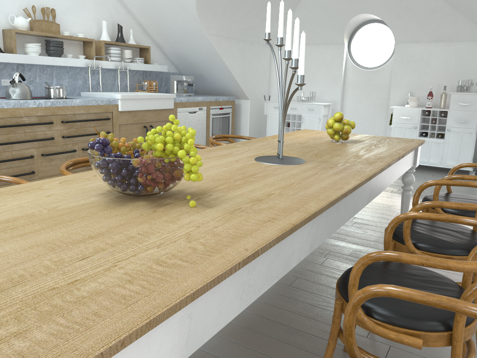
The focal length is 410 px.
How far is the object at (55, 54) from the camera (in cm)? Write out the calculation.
Opposite edges: (45, 52), (63, 52)
Physical size ≈ 21.8 cm
Size in the image = 63 - 45 = 18 px
Distance = focal length * physical size / size in the image = 410 * 21.8 / 18 = 496.6 cm
